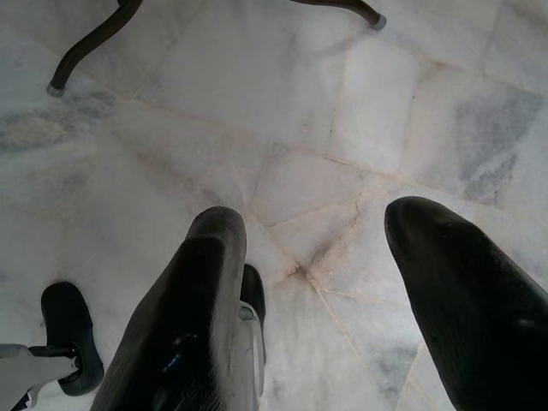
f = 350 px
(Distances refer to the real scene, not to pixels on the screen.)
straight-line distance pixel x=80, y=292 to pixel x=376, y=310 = 0.526 metres
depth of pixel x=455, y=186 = 0.653 metres
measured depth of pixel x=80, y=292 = 0.610 metres
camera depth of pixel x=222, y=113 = 0.645 metres
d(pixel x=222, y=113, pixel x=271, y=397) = 0.518 metres
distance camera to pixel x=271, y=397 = 0.607 metres
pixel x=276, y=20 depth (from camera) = 0.661 metres
